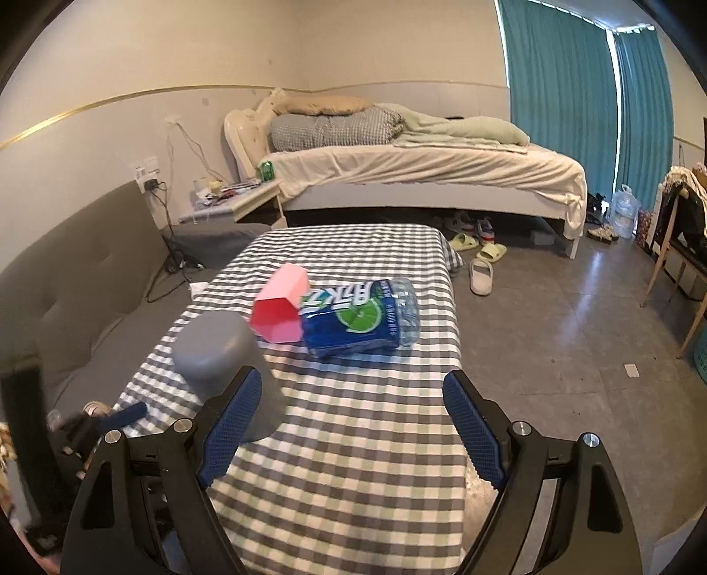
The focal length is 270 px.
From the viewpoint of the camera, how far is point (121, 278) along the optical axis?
0.752m

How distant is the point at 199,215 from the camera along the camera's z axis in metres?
1.128

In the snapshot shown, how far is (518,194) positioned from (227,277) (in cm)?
144.2

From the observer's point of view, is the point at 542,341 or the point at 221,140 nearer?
the point at 542,341

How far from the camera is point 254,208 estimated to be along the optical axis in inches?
49.64

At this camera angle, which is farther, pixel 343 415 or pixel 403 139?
pixel 403 139

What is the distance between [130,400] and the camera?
237 millimetres

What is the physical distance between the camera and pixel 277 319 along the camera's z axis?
0.290 meters

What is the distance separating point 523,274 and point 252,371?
1492mm

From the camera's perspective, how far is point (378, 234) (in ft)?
1.724

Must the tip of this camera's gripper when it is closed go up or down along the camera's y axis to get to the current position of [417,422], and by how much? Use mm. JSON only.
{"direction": "down", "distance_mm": 70}

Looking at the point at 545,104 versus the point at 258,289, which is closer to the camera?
the point at 258,289

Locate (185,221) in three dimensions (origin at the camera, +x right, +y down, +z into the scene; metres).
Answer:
(-0.855, -0.384, 1.171)

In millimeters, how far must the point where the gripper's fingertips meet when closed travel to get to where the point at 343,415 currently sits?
117

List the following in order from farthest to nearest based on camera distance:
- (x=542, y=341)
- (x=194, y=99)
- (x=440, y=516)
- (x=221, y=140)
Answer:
(x=221, y=140) → (x=194, y=99) → (x=542, y=341) → (x=440, y=516)

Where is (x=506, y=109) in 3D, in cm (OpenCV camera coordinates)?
(162.3, -196.7, 200.8)

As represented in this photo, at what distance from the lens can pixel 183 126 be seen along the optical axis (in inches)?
41.35

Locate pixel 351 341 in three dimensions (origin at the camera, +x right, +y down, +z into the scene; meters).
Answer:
(0.000, 0.041, 0.250)

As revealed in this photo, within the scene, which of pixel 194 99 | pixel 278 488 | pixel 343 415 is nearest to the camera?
pixel 278 488

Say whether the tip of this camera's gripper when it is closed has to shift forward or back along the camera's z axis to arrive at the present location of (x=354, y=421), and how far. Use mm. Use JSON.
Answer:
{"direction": "forward", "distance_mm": 89}

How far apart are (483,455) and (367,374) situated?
0.193 meters

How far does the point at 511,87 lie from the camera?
1849 mm

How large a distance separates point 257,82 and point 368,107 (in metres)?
0.933

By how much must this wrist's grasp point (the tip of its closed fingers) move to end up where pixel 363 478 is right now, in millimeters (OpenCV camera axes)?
(8, 102, 45)

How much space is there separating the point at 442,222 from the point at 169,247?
5.296ft

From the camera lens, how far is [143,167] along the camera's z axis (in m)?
0.872

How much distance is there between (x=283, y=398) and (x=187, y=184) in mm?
1444
